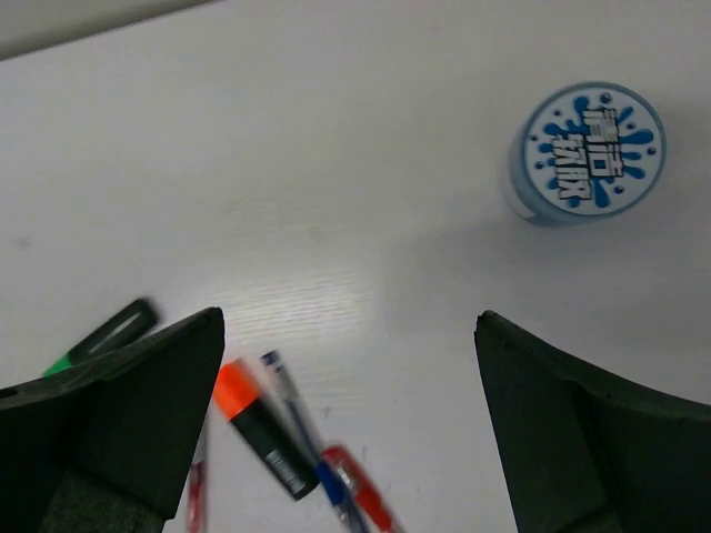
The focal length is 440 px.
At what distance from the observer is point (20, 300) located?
343 millimetres

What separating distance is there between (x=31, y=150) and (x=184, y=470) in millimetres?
334

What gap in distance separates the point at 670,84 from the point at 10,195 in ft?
1.53

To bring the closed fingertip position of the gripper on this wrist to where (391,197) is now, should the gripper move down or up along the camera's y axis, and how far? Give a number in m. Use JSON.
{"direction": "up", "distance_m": 0.062}

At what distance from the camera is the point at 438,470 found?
285 millimetres

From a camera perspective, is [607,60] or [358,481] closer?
[607,60]

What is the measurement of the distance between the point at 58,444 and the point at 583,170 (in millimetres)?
206

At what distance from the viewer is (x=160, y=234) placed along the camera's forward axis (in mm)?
316

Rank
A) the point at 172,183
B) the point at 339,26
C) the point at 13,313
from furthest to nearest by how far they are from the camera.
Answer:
the point at 13,313 > the point at 172,183 > the point at 339,26

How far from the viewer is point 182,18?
0.30m

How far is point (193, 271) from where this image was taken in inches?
12.29

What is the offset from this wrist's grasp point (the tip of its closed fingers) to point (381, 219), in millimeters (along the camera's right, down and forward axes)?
(16, -48, 135)

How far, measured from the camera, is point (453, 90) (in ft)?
0.89

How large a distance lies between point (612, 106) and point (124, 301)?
0.33 metres

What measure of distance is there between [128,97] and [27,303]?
182mm

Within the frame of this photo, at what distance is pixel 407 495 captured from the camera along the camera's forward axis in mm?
290

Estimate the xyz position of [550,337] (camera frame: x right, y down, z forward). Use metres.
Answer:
(0.114, 0.045, 0.267)

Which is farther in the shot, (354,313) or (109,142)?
(109,142)

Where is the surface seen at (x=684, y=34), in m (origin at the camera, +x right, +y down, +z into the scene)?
(0.182, -0.130, 0.246)

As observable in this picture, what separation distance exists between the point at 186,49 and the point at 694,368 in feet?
1.27

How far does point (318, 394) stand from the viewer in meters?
0.30

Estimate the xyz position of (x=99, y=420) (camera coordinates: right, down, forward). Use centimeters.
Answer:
(-5.0, 3.0, 8.1)

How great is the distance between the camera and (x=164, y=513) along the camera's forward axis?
0.11m

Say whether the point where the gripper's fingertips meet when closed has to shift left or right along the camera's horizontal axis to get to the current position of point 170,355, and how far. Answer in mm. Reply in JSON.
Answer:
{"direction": "left", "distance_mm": 44}

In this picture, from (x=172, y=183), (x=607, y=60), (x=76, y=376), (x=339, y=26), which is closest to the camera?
(x=76, y=376)

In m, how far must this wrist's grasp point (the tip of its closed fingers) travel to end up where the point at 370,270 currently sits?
0.14

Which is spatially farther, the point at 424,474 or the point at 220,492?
the point at 220,492
